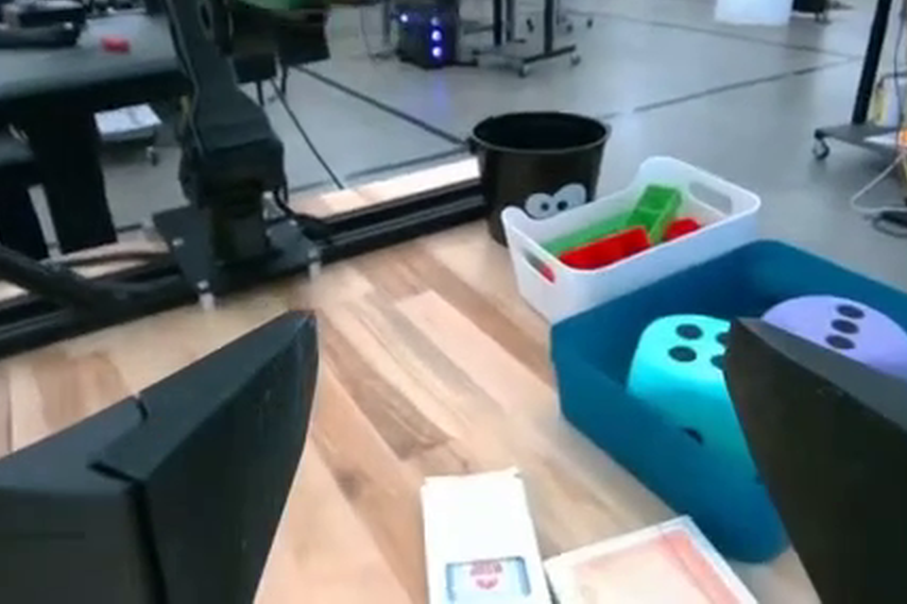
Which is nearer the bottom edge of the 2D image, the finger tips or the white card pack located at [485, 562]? the white card pack located at [485, 562]
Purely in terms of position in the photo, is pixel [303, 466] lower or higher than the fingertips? lower
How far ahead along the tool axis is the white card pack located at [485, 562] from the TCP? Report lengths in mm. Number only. 184
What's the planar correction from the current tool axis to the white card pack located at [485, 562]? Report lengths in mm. right by 3; down by 241
